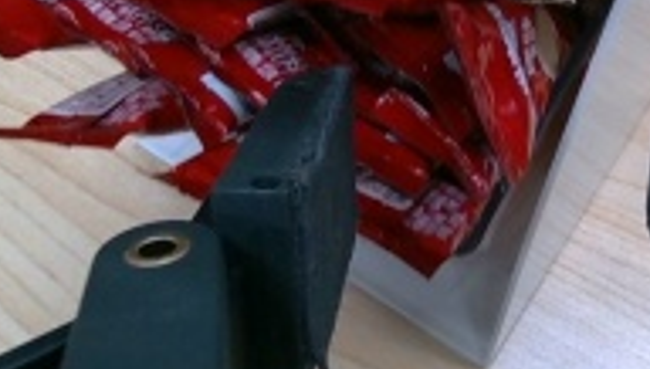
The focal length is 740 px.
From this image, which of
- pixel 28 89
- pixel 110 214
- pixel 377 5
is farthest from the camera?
pixel 28 89

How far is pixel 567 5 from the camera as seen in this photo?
141 millimetres

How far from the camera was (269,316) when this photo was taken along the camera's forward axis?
3.13 inches

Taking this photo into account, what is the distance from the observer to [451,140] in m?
0.133

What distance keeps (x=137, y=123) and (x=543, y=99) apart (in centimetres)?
7.3

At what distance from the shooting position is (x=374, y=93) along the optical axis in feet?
0.452

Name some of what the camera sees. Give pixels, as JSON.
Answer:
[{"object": "dispenser wall", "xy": [611, 116]}]

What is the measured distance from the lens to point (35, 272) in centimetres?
23.7

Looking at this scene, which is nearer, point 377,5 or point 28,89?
point 377,5

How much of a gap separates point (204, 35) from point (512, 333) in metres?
0.127

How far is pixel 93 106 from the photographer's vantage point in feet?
0.471

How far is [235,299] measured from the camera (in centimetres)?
7.4

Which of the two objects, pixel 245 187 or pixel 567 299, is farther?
pixel 567 299

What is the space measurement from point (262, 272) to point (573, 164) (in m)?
0.110

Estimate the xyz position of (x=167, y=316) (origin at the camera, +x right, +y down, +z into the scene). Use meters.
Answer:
(-0.013, 0.011, 0.066)

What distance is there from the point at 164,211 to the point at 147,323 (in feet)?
0.598

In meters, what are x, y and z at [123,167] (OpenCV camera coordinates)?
(-0.065, -0.006, 0.257)

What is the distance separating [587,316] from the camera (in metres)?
0.211
